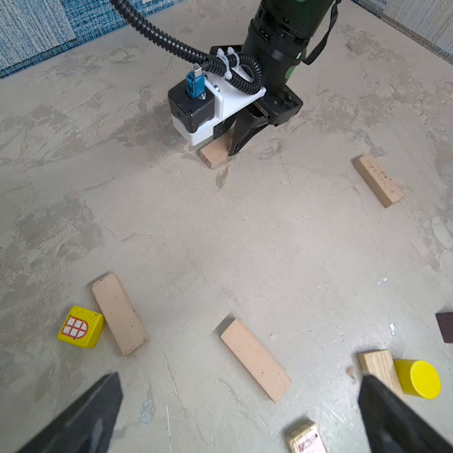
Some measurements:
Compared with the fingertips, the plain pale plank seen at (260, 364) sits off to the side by 22mm to the right.
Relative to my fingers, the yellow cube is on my left.
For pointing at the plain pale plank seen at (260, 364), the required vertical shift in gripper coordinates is down.
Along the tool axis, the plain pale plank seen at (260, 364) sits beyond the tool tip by 98mm.
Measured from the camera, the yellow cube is 237mm away.
